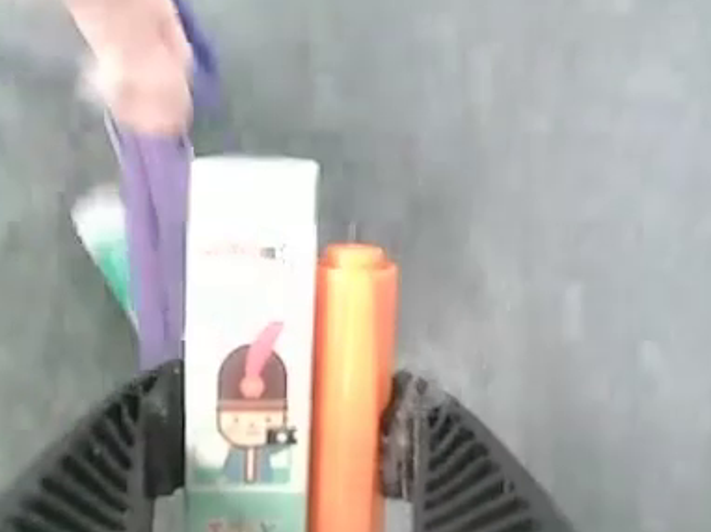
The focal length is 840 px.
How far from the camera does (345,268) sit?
0.409ft

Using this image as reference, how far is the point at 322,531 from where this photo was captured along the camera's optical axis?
0.419ft

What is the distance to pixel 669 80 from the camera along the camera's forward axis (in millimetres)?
338

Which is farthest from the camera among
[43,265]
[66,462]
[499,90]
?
[499,90]

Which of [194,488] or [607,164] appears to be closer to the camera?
[194,488]

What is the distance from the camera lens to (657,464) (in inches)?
10.98

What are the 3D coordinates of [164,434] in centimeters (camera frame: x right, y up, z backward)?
(-2.7, -2.4, -11.8)

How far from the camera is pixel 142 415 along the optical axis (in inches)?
4.56

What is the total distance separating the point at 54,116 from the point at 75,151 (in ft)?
0.057

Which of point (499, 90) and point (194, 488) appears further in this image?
point (499, 90)

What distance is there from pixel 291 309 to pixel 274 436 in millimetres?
18

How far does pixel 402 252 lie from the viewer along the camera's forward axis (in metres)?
0.300

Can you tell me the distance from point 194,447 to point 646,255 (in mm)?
229

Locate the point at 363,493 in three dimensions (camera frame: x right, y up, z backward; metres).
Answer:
(0.001, -0.034, -0.127)

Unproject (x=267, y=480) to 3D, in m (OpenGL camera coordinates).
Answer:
(-0.013, -0.031, -0.122)

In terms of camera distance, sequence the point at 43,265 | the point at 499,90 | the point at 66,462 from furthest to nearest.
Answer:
the point at 499,90, the point at 43,265, the point at 66,462

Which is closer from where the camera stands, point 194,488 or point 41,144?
point 194,488

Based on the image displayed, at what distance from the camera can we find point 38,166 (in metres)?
0.300

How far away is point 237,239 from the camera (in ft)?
0.391

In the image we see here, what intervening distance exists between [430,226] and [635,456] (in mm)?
103

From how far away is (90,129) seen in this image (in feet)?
1.008

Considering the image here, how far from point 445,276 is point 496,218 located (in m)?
0.030

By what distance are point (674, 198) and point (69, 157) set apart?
0.224 metres
